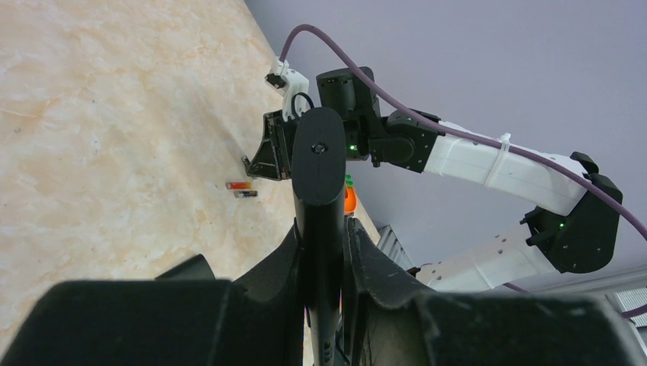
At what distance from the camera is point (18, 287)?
27.3 cm

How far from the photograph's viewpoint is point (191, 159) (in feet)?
1.529

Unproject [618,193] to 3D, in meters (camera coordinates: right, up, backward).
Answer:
(0.314, -0.011, -0.353)

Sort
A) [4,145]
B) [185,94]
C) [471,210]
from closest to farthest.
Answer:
[4,145], [185,94], [471,210]

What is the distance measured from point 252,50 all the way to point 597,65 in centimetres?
67.6

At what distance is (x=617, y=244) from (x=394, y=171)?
1.671ft

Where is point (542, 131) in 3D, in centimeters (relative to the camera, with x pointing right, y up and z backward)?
(44.2, 10.7, -67.7)

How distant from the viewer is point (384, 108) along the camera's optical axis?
2.559 feet

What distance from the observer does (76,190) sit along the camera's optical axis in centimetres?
33.5

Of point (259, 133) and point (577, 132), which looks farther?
point (577, 132)

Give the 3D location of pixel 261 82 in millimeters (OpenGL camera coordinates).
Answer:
(-141, 209, -685)

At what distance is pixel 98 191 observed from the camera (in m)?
0.351

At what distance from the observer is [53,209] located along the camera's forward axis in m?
0.313

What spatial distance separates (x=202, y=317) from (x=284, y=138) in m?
0.431

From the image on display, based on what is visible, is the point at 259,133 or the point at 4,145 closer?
the point at 4,145

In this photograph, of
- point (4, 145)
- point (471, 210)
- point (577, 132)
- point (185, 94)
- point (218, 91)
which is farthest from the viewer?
point (471, 210)

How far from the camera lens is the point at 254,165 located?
20.61 inches

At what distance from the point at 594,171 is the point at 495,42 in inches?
14.75

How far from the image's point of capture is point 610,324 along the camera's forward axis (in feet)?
0.119

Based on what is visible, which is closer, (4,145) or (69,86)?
(4,145)

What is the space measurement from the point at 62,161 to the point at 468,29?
71.1 centimetres

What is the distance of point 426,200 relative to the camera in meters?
0.827

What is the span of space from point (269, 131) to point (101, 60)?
22.8cm
